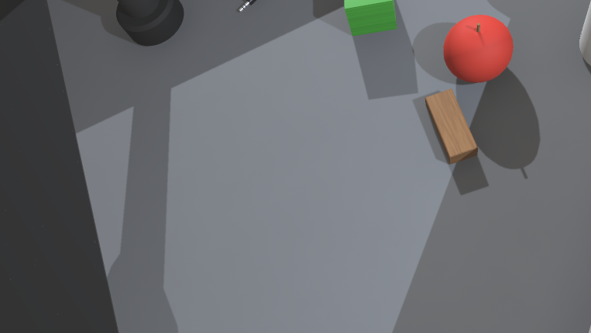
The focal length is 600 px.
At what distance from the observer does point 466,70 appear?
53.1 cm

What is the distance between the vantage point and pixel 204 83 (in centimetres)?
64.3

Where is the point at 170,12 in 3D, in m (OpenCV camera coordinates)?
(-0.135, -0.166, 0.655)

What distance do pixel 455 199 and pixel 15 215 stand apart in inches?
55.34

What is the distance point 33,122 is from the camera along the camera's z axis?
1.721 metres

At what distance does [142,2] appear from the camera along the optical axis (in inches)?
25.06

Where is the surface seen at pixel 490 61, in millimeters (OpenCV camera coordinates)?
(167, -89, 522)

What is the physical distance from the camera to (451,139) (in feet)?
1.742

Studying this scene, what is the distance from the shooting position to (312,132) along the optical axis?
23.13 inches

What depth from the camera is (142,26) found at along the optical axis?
2.134ft

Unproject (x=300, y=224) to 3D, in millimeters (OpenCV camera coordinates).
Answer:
(4, 53, 553)

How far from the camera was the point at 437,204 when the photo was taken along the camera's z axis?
529 millimetres

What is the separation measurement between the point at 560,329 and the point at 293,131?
11.42 inches

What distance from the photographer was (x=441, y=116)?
21.33 inches
